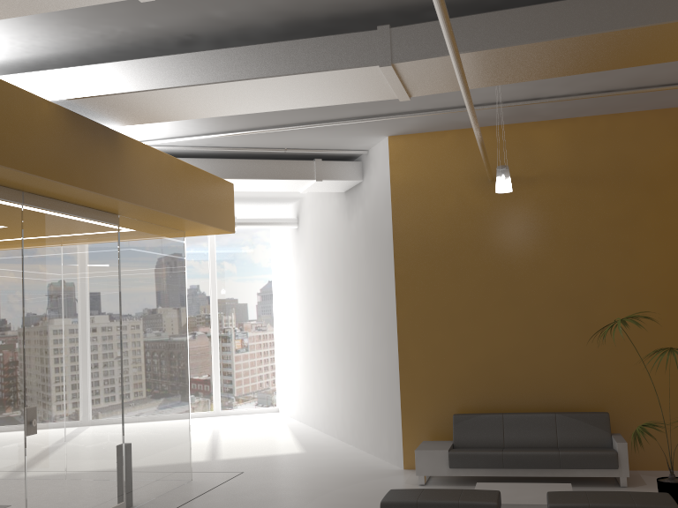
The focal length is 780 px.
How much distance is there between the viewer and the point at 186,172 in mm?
9445

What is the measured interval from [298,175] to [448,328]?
3.19m

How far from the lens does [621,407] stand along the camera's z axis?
9768mm

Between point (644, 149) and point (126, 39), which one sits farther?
point (644, 149)

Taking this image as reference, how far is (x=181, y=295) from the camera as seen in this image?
33.5 ft

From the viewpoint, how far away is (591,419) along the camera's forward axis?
9.48m

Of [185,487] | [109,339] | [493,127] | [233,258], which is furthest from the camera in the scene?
[233,258]

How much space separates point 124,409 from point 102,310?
3.85 feet

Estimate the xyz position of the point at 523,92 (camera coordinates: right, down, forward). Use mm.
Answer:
(2099, -1837, 8950)

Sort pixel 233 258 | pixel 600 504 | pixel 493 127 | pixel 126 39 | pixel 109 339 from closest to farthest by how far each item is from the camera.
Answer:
pixel 600 504, pixel 126 39, pixel 109 339, pixel 493 127, pixel 233 258

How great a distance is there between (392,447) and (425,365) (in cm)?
131

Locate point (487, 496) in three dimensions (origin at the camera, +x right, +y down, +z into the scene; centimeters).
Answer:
(129, 210, 675)

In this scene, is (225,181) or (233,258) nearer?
(225,181)

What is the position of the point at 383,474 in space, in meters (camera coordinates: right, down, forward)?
(0.57, 2.85, 10.03)

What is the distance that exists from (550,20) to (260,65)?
2332mm

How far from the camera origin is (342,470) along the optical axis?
1045 cm

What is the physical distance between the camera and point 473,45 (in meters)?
6.14

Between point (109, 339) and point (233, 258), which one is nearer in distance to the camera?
point (109, 339)

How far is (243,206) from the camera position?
16.3 meters

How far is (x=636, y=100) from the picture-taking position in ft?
31.1

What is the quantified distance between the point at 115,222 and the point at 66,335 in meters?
1.56

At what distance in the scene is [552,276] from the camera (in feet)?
33.1

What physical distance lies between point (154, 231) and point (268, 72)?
3695 mm
